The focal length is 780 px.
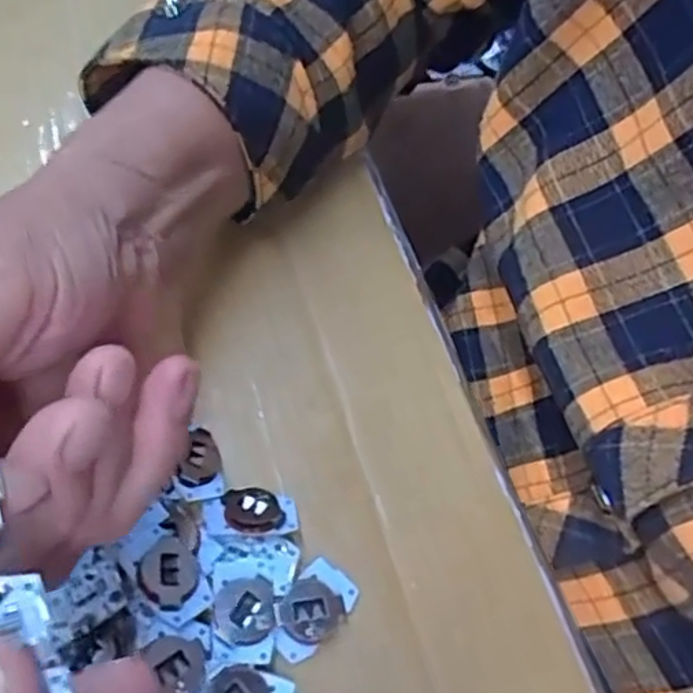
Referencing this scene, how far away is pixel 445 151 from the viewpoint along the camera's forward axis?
551mm

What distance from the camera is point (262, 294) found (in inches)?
11.78

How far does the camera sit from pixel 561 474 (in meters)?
0.30

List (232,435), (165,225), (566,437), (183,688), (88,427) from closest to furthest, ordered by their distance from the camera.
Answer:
(88,427), (183,688), (165,225), (232,435), (566,437)

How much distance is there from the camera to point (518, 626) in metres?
0.31

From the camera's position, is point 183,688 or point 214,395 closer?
point 183,688

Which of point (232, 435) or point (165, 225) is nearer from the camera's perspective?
point (165, 225)

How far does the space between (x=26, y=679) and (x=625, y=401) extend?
0.18 metres

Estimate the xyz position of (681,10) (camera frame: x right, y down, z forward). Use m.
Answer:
(0.098, -0.101, 0.239)

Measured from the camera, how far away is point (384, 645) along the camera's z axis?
0.31 m

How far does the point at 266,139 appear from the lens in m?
0.27

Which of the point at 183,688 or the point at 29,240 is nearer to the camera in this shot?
the point at 29,240

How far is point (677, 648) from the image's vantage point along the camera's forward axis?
0.27m

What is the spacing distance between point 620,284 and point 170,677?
0.18 metres

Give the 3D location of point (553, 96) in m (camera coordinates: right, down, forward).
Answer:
(0.070, -0.088, 0.276)

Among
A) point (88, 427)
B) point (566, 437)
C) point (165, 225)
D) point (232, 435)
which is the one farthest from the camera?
point (566, 437)

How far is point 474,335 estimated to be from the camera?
0.34 m

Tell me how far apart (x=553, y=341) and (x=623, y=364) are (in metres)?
0.02

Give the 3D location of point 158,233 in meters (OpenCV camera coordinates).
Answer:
(-0.059, -0.036, 0.235)

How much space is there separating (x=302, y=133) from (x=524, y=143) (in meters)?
0.08

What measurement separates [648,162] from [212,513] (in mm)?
177

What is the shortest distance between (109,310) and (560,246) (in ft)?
0.50

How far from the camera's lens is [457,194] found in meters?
0.57
